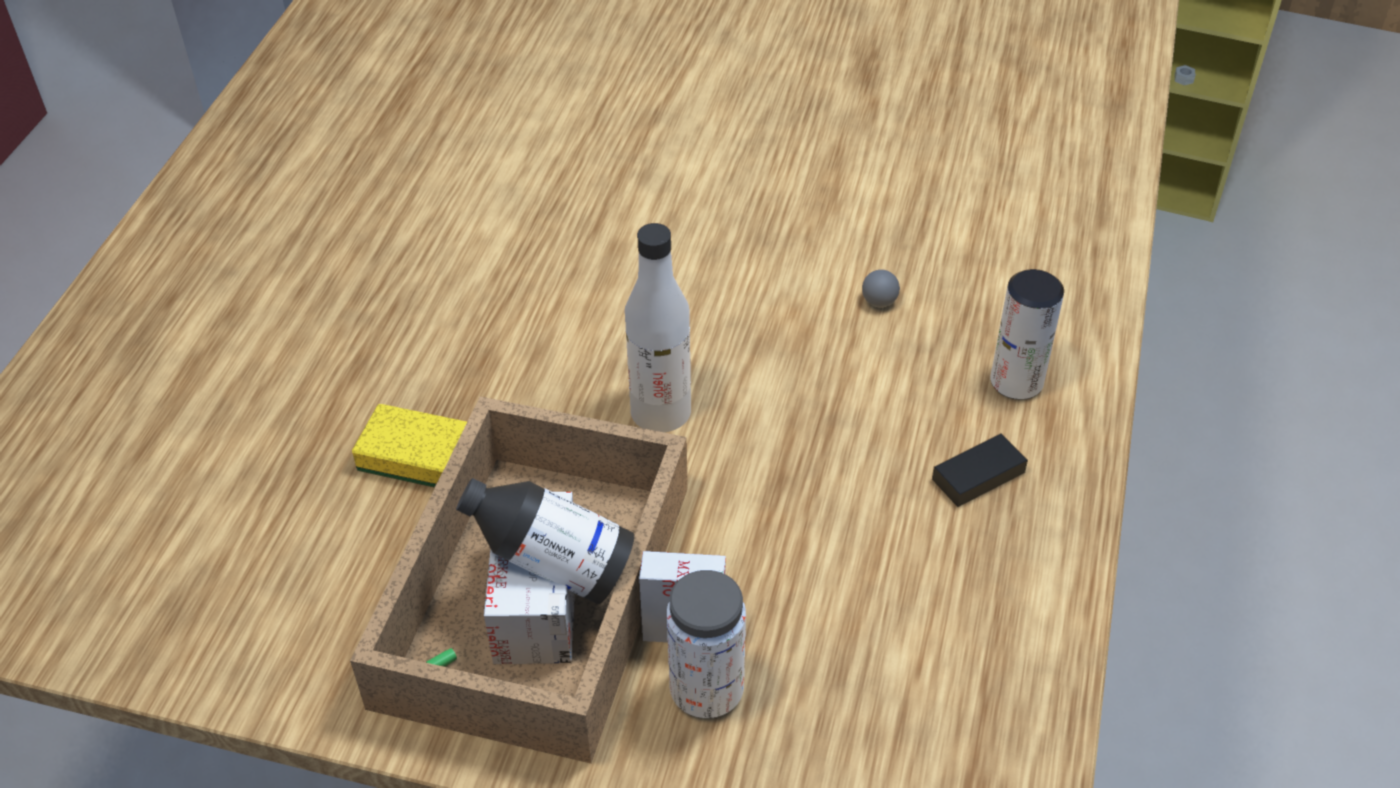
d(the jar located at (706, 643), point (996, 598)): 0.31 m
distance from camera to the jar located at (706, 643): 1.23 m
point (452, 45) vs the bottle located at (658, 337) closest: The bottle located at (658, 337)
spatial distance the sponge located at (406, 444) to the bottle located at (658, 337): 0.26 m
